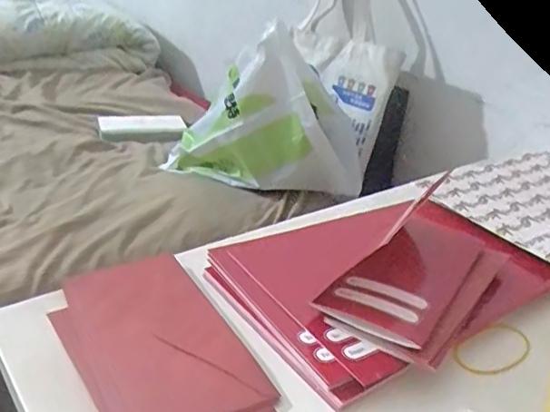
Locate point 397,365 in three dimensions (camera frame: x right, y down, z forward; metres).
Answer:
(0.085, 0.110, 0.373)

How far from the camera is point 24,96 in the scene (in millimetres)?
1165

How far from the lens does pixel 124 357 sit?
0.367 metres

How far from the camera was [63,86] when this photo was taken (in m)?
1.234

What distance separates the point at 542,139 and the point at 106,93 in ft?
3.088

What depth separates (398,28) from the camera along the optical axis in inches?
36.68

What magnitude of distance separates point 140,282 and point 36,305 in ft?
0.255

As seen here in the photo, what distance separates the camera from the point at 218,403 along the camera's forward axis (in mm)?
338

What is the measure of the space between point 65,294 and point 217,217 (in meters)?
0.354

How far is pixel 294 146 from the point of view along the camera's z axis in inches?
31.58

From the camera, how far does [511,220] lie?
1.822 feet

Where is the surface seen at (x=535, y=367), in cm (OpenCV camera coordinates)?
(19.3, 11.9, 40.0)

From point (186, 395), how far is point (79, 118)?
2.818ft

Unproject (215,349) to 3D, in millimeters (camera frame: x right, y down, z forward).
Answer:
(-41, 99, 373)

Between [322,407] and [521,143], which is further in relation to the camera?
[521,143]

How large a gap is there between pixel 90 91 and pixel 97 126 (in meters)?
0.280

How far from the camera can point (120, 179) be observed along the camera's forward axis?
34.78 inches

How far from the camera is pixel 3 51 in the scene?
4.015 feet

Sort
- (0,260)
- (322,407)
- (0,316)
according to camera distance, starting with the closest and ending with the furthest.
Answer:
(322,407) < (0,316) < (0,260)

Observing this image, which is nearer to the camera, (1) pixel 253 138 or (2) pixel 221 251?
(2) pixel 221 251

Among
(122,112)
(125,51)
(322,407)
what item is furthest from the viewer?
(125,51)

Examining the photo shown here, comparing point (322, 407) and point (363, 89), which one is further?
point (363, 89)

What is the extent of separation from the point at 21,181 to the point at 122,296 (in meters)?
0.531
